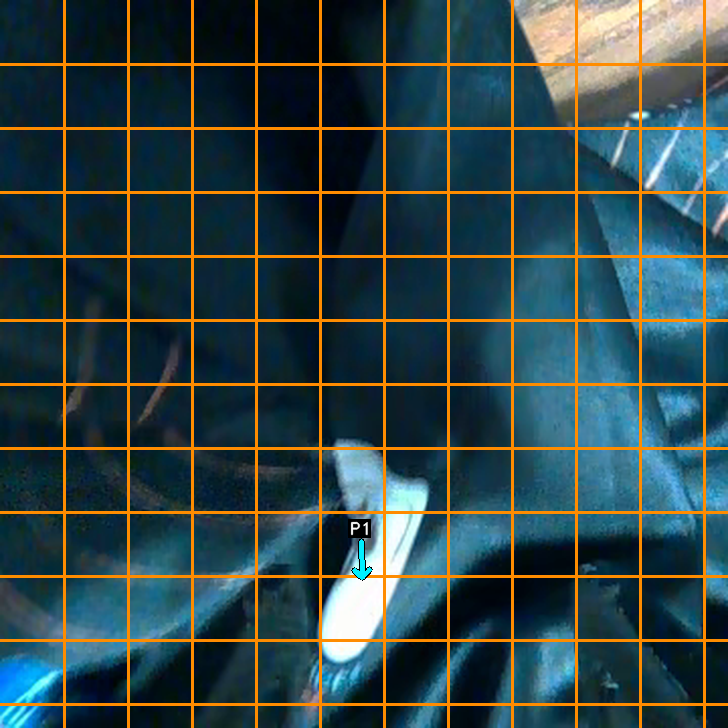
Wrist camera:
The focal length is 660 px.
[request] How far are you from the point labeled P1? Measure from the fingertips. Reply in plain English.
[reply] The point labeled P1 is 1.4 cm away.
